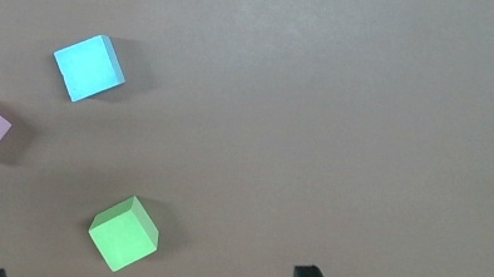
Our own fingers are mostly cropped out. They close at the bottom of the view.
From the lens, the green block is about 57.3 cm away.
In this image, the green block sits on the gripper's left.
